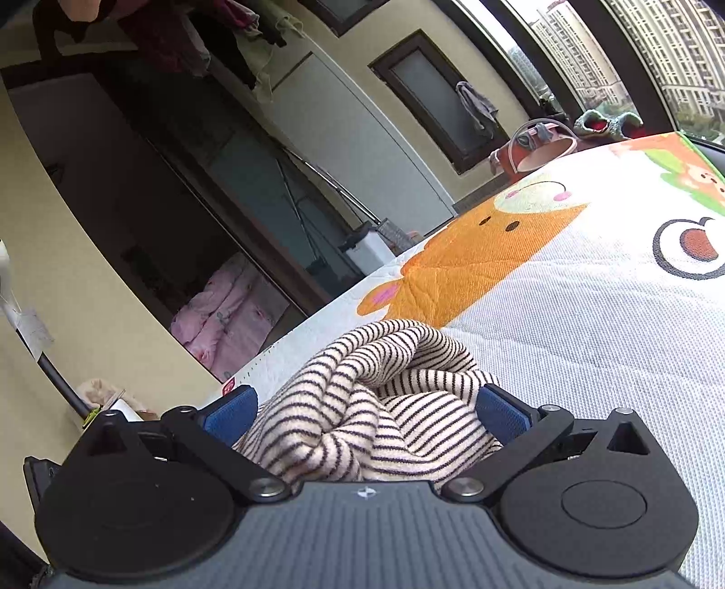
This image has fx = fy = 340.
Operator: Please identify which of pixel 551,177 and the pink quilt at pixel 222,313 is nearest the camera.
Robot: pixel 551,177
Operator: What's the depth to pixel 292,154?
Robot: 212.4 cm
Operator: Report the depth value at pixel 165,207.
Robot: 182.7 cm
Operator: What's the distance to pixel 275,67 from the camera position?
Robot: 181.5 cm
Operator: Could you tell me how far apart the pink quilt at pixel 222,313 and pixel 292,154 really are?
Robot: 117.4 cm
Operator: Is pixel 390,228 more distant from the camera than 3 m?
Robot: no
